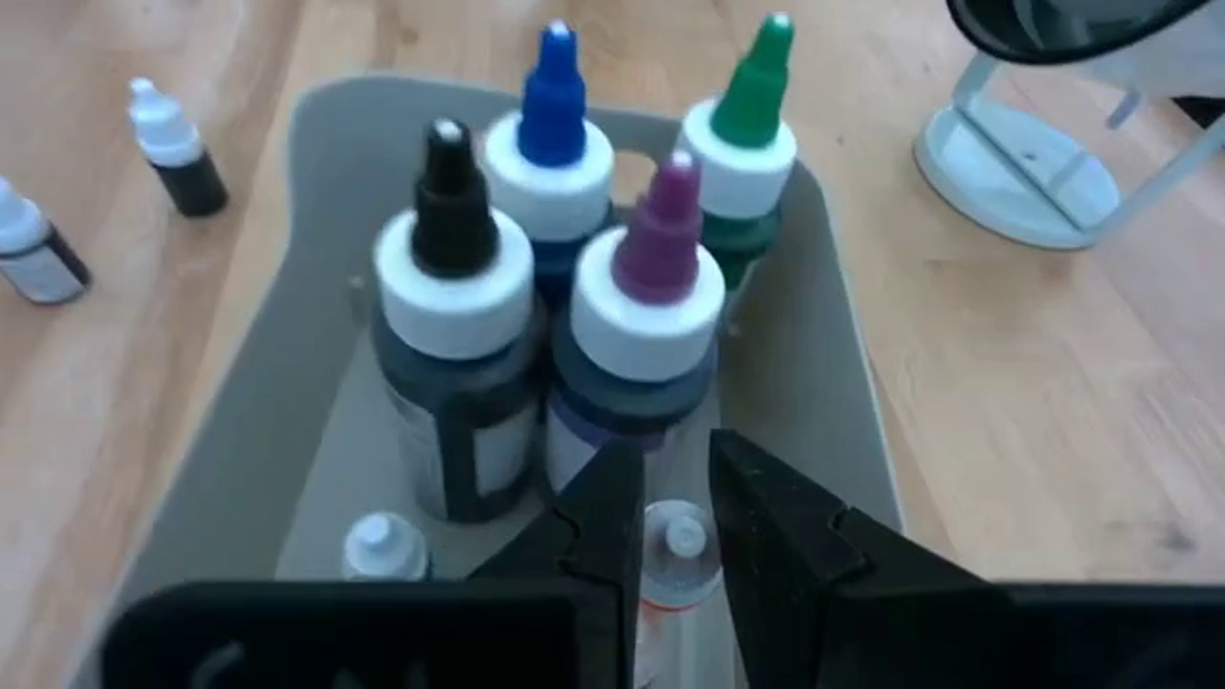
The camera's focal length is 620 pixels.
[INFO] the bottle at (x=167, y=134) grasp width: 1.8 cm
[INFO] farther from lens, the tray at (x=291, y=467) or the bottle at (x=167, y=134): the bottle
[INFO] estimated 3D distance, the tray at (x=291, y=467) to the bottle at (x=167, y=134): 12.5 cm
